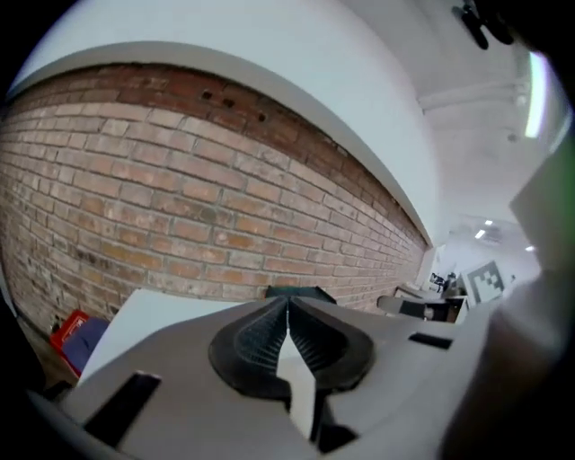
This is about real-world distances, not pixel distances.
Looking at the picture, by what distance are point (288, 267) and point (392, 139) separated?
77.8 centimetres

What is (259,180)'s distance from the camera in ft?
1.372

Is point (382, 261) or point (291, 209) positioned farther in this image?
point (382, 261)

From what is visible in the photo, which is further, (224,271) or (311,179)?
(311,179)

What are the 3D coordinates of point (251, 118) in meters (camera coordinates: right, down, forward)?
(-0.120, -0.373, 0.363)

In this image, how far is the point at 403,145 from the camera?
0.559 m

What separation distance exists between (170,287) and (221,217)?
0.937 ft

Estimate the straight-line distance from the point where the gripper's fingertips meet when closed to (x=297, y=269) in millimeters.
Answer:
447

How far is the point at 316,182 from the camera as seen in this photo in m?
0.518

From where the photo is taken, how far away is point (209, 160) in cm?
34.1

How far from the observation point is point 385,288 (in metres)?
1.076

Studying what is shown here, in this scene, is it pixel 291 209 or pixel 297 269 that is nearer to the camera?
pixel 291 209

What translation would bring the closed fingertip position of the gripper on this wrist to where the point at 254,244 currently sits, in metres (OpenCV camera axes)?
(-0.118, -0.008, 0.337)

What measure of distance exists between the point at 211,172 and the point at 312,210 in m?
0.378

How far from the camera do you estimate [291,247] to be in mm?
512

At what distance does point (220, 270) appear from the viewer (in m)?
0.408

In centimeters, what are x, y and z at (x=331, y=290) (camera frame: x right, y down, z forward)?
(23.0, 31.5, 66.8)

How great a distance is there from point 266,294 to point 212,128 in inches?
23.26

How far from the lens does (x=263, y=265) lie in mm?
473

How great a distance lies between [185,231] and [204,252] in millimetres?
84

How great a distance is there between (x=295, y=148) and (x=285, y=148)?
0.041m

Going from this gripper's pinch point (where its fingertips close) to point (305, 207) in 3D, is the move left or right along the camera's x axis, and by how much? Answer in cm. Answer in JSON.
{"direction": "right", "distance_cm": 5.9}

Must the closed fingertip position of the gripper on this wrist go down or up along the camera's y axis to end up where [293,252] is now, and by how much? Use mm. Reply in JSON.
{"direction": "down", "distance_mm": 31}

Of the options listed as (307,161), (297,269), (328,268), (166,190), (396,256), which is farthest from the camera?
(396,256)

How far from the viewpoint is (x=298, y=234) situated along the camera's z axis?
0.519m

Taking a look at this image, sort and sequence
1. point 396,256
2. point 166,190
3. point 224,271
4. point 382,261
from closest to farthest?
point 166,190 < point 224,271 < point 382,261 < point 396,256

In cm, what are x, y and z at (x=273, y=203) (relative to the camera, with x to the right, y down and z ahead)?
(-4.8, -9.5, 45.5)
